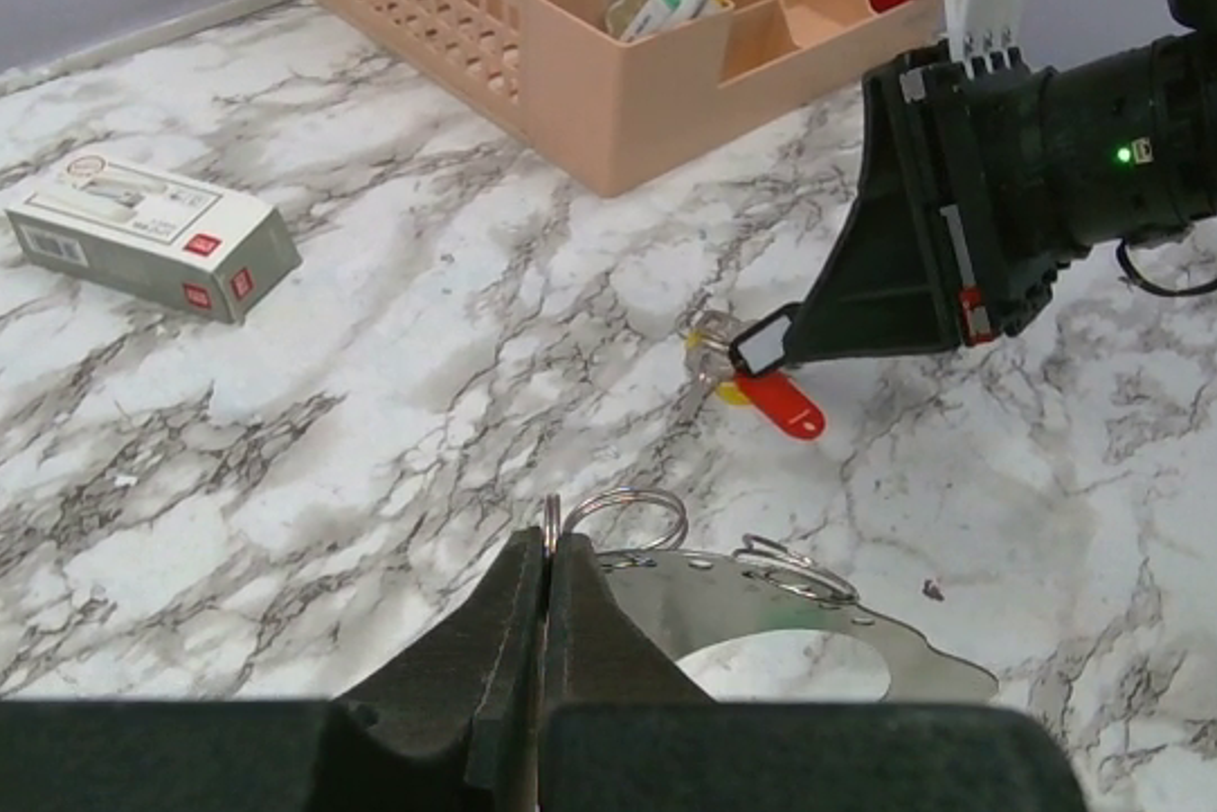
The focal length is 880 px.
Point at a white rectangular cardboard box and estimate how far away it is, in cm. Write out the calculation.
Pixel: (192, 246)
Edge pixels: (24, 199), (287, 272)
Apparent span = sqrt((287 - 24)^2 + (272 - 199)^2) = 273 px
Actual span: about 11.9 cm
Depth = focal length * actual span / apparent span = 880 * 11.9 / 273 = 38.4 cm
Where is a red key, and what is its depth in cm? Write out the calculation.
Pixel: (772, 392)
Edge pixels: (759, 379), (818, 438)
Apparent span = sqrt((818 - 759)^2 + (438 - 379)^2) = 83 px
Actual span: about 3.7 cm
Depth = focal length * actual span / apparent span = 880 * 3.7 / 83 = 39.2 cm
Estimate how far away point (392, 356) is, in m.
0.398
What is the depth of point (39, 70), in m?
0.531
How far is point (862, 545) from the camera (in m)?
0.352
